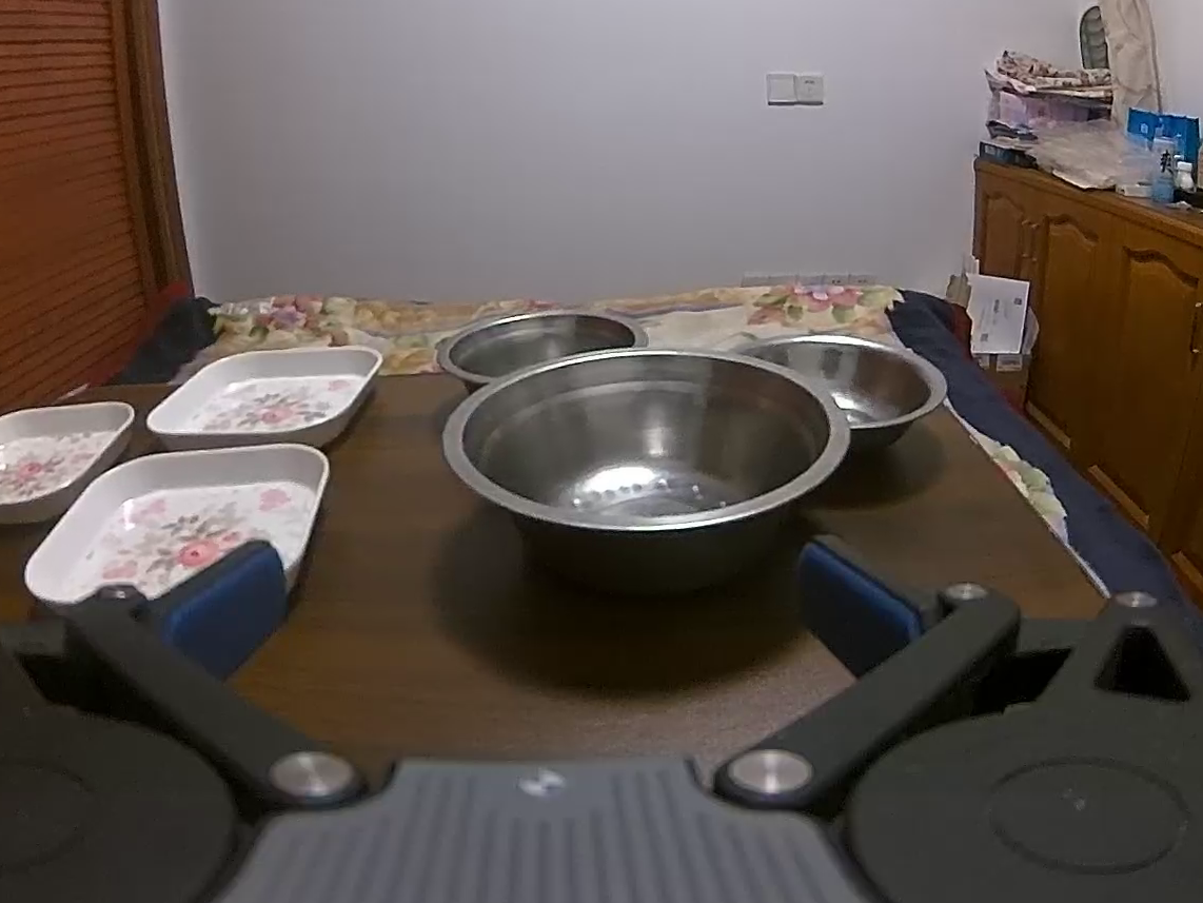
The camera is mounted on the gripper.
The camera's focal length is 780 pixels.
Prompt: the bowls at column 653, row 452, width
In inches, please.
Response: 5.5in

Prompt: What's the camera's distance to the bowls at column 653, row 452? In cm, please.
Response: 38.5cm

